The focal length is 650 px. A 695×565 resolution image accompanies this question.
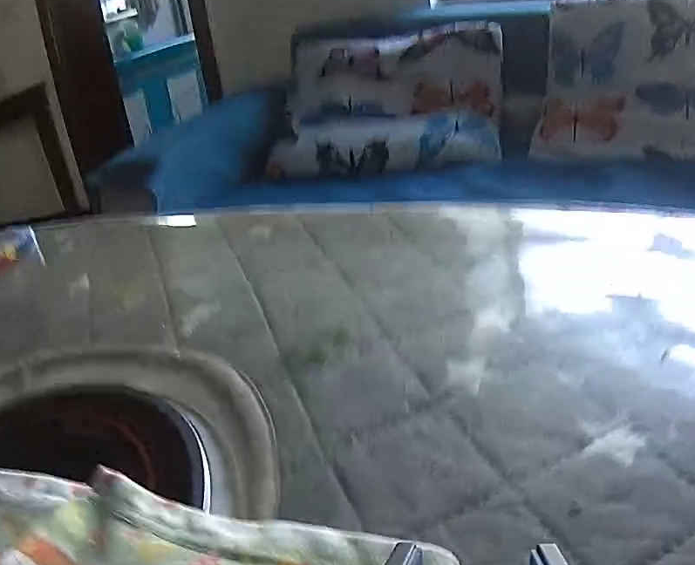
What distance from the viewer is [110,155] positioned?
9.043 ft

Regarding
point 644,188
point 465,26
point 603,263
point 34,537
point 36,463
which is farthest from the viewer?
point 465,26

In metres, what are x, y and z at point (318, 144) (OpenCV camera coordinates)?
(-0.081, -0.354, 1.641)

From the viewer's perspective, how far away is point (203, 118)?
1666mm

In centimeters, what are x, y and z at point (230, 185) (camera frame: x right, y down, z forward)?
(-30.5, -25.5, 165.1)

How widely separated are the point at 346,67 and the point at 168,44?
7.024 ft

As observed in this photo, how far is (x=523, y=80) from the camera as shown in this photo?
5.337 feet

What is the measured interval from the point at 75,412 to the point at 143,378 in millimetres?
42

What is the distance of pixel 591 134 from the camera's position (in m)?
1.467

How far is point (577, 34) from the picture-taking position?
1485 mm

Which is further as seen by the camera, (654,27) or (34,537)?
(654,27)

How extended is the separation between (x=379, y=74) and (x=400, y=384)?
1.537m

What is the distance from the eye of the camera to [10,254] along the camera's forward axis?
0.577m

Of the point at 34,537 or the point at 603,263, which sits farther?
the point at 603,263

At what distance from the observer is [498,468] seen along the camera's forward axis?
0.721 feet

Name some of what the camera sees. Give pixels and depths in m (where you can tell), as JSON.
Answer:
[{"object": "glass-topped table", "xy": [562, 357]}, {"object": "blue sofa", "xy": [649, 183], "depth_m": 1.252}]

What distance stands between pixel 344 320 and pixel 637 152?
1.307 meters

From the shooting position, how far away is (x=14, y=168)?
280.1 cm
